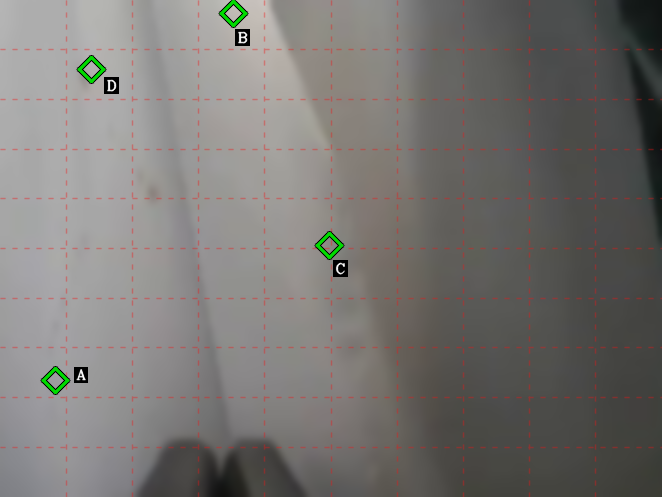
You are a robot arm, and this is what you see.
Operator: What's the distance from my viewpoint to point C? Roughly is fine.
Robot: 83 centimetres
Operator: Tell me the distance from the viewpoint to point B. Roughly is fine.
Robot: 79 centimetres
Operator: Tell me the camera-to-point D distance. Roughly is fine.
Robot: 78 centimetres
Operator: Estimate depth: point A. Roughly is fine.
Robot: 83 centimetres
